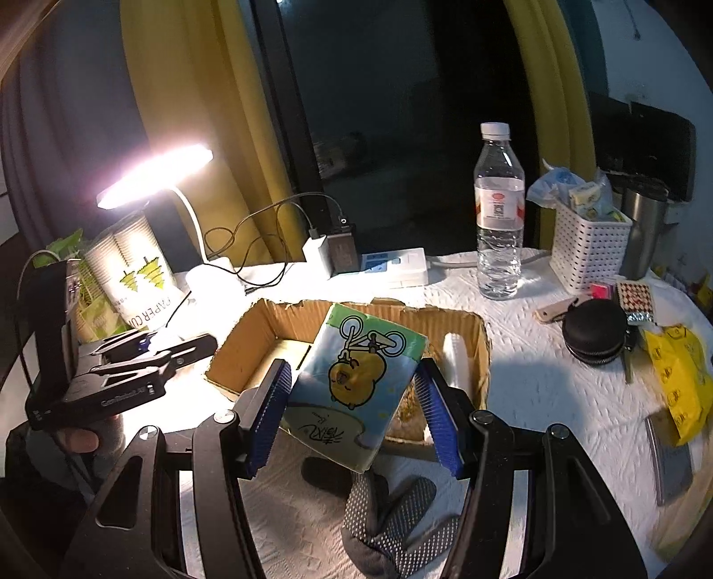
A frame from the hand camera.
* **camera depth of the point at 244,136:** 0.48 m
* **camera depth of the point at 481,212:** 0.28 m
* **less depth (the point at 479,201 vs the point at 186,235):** the point at 479,201
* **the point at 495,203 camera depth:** 0.26 m
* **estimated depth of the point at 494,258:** 0.30 m
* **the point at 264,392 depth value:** 0.09 m
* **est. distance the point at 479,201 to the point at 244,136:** 0.48 m
